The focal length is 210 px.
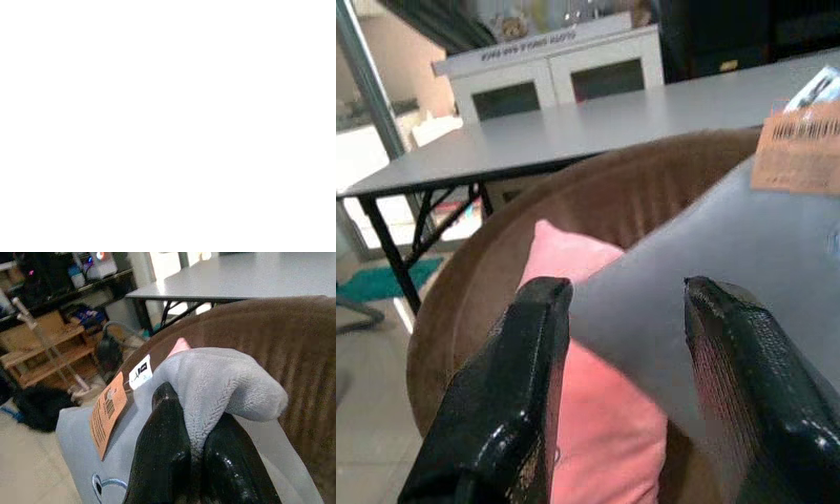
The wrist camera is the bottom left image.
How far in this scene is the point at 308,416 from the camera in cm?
42.8

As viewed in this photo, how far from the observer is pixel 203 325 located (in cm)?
58.5

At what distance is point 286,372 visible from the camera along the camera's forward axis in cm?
45.5

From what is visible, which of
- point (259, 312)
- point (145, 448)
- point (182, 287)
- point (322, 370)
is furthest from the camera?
point (182, 287)

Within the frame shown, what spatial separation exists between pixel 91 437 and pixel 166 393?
108 mm

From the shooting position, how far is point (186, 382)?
0.240 feet

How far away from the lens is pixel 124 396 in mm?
132

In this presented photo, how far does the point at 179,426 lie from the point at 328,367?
45.2cm

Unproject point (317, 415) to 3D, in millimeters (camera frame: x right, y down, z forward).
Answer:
(293, 78, 416)

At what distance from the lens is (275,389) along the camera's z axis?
0.228 feet

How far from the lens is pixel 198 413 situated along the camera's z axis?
0.211 feet

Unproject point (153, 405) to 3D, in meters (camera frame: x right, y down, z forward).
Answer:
(-0.006, 0.011, 0.078)

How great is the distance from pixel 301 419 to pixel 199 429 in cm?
46.8

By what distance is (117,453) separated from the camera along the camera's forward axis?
12.9cm

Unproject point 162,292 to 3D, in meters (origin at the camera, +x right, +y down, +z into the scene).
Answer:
(-0.026, -0.355, 0.902)

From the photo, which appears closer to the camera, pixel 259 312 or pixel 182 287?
pixel 259 312

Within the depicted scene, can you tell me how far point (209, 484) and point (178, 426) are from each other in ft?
0.061

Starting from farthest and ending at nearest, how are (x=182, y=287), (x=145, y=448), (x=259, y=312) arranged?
1. (x=182, y=287)
2. (x=259, y=312)
3. (x=145, y=448)

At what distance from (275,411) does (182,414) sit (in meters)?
0.031

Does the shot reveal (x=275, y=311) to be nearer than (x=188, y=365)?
No

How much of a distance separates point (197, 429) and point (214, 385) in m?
0.014

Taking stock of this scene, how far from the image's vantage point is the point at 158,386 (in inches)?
3.84

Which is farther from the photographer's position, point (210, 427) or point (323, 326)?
point (323, 326)
